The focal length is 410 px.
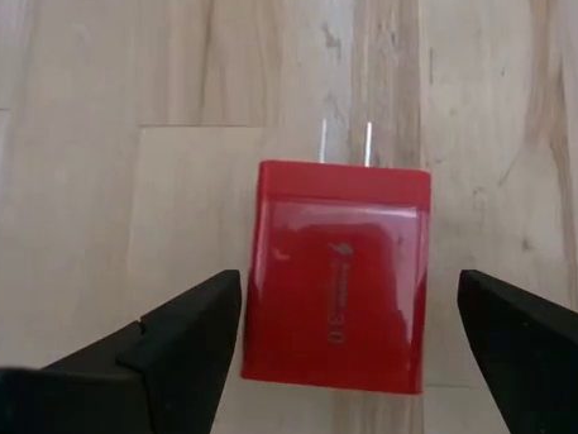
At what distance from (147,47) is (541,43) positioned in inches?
5.34

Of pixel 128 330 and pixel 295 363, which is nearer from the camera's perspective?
pixel 128 330

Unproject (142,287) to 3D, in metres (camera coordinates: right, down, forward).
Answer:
(-0.046, 0.022, 0.131)

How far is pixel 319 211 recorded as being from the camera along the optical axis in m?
0.099

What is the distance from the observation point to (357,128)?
13.3cm

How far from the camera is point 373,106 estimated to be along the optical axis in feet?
0.438

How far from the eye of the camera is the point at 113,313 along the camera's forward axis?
0.427 feet

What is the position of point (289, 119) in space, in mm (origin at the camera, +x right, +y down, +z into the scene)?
(0, -32, 136)

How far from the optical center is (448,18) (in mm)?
136

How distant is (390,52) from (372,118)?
0.97 inches

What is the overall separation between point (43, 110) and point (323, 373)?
0.129 m

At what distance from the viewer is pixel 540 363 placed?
71mm

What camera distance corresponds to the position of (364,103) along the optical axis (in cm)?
13.4

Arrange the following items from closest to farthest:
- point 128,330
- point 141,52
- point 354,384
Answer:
1. point 128,330
2. point 354,384
3. point 141,52

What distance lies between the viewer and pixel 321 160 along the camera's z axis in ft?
0.433

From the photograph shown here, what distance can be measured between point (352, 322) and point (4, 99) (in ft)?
0.466

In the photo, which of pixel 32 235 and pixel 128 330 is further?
pixel 32 235

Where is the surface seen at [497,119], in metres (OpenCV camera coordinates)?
(0.068, -0.032, 0.129)

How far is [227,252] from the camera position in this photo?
0.130m

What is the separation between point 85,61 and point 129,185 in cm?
5.0

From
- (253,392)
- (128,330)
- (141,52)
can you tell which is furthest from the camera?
(141,52)

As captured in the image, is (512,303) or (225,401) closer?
(512,303)

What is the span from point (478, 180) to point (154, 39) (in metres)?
0.120
